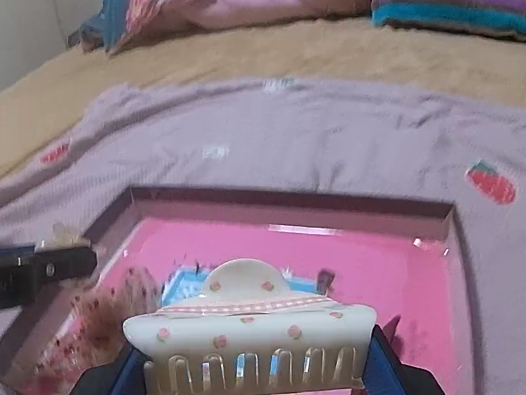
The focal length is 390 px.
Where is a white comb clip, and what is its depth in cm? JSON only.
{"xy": [251, 334], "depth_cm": 10.8}
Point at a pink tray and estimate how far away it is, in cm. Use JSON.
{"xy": [392, 254], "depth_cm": 30.0}
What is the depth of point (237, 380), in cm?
10.9
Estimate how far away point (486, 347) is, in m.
0.218
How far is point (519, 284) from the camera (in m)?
0.247
